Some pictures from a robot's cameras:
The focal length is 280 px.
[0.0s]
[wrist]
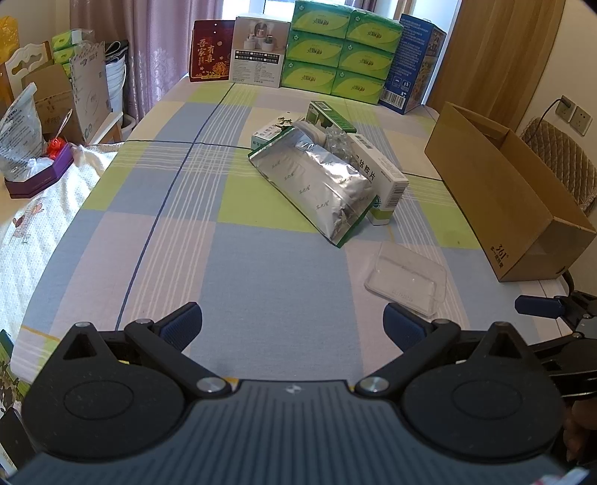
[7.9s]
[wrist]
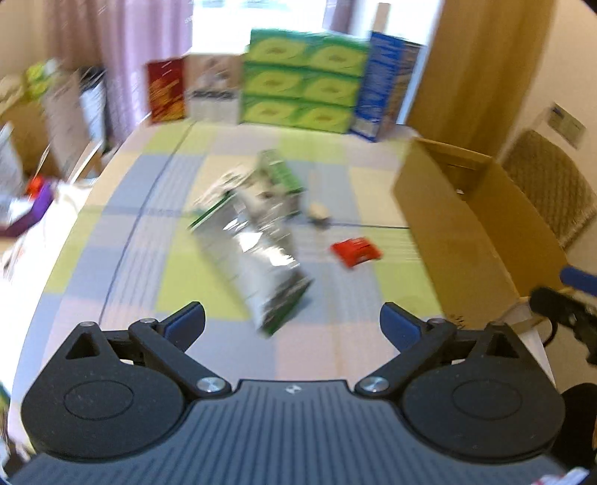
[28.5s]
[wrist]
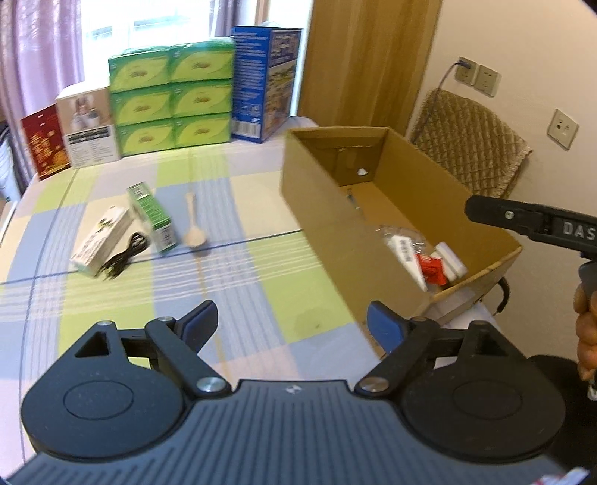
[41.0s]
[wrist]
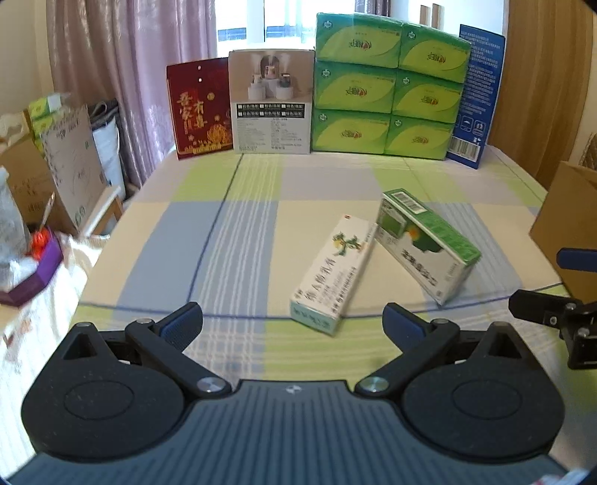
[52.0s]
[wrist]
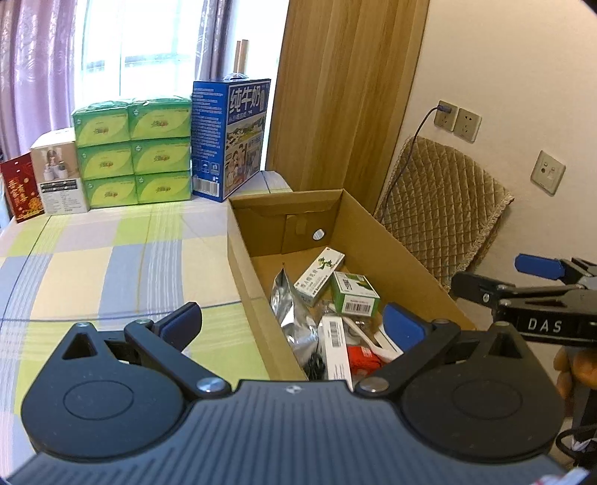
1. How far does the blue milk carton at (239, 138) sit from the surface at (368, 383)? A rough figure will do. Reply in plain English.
Straight-line distance, the surface at (368, 383) to the blue milk carton at (239, 138): 639mm.
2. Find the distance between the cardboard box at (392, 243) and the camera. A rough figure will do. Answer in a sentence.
The cardboard box at (392, 243) appears at a camera distance of 394mm.
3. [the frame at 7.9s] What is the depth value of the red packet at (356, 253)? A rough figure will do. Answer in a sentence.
The red packet at (356, 253) lies at roughly 383mm from the camera.
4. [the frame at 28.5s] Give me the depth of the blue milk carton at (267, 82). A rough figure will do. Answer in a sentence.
From where the picture was taken, the blue milk carton at (267, 82) is about 532mm away.
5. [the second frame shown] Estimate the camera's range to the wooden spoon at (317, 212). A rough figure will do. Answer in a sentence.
From the lens, the wooden spoon at (317, 212) is about 437mm away.
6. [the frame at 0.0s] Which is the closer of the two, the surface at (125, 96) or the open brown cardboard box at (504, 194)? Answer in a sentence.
Between the surface at (125, 96) and the open brown cardboard box at (504, 194), the lens is nearest to the open brown cardboard box at (504, 194).
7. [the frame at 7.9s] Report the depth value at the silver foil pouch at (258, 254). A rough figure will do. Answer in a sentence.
The depth at the silver foil pouch at (258, 254) is 311mm.
